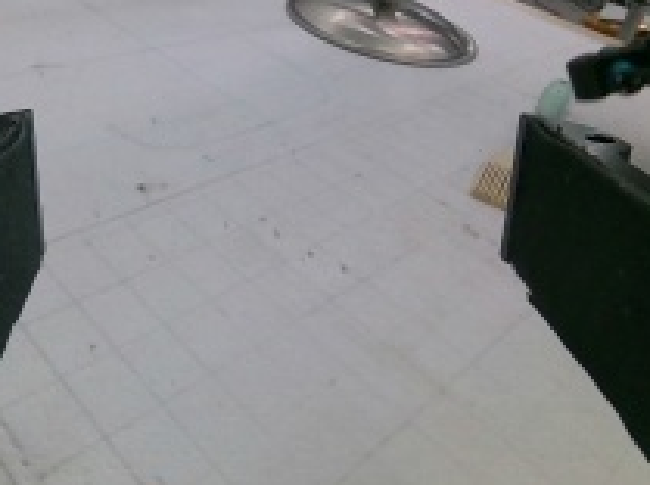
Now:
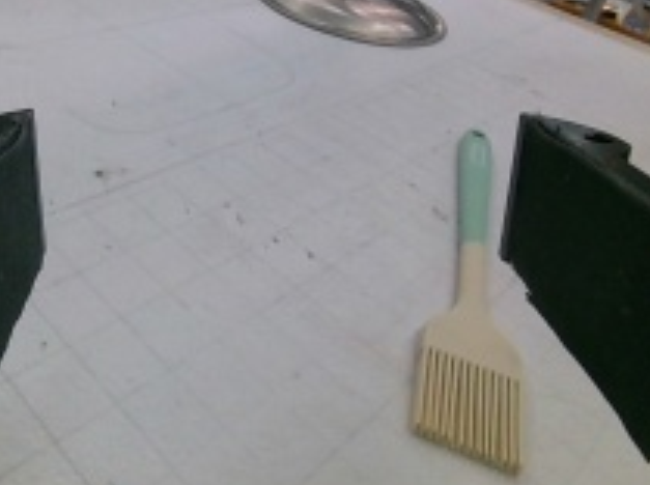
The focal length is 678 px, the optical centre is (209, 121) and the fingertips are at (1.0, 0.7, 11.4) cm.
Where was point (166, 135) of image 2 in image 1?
[204, 151]
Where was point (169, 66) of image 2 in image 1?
[206, 86]
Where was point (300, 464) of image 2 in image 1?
[335, 466]
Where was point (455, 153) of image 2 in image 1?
[486, 172]
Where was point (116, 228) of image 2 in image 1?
[158, 239]
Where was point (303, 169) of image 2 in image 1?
[336, 186]
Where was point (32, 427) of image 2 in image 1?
[84, 423]
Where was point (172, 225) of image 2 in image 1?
[211, 237]
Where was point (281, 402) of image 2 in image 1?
[317, 407]
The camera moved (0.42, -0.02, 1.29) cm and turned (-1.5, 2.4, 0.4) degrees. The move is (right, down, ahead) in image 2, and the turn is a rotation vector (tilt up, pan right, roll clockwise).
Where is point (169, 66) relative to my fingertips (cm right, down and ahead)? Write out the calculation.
In image 1: (206, 86)
Lens distortion: small
Without the rotation = (206, 86) rotated by (1.5, -2.4, -0.4) degrees = (177, 68)
Disparity in x = 177 - 169 = 8 px, too small to triangulate
Depth: about 37.2 cm
Right of the camera = (x - centre x) * depth / focal length = (169 - 209) * 37.2 / 678 = -2.2 cm
Down from the camera = (y - centre y) * depth / focal length = (66 - 121) * 37.2 / 678 = -3.0 cm
From the fingertips = (right, down, depth) - fingertips = (-2.2, -3.0, 37.2) - (1.0, 0.7, 11.4) = (-3.2, -3.7, 25.8) cm
Between the fingers? no
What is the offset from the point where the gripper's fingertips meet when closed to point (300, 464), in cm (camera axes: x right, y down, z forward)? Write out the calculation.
In image 1: (335, 466)
Lens distortion: small
Without the rotation = (335, 466) rotated by (1.5, -2.4, -0.4) degrees = (307, 441)
Disparity in y = 441 - 464 = -23 px
Pixels from centre = 441 - 121 = 320 px
Depth = (focal length * move down - pixels from centre * move ahead) / disparity = (678 * (-0.02) - 320 * 1.29) / (-23) = (-13.56 - 412.8) / (-23) = -426.36 / (-23) = 18.5 cm
Right of the camera = (x - centre x) * depth / focal length = (300 - 209) * 18.5 / 678 = 2.5 cm
Down from the camera = (y - centre y) * depth / focal length = (464 - 121) * 18.5 / 678 = 9.4 cm
From the fingertips = (right, down, depth) - fingertips = (2.5, 9.4, 18.5) - (1.0, 0.7, 11.4) = (1.5, 8.7, 7.1) cm
Between the fingers? no
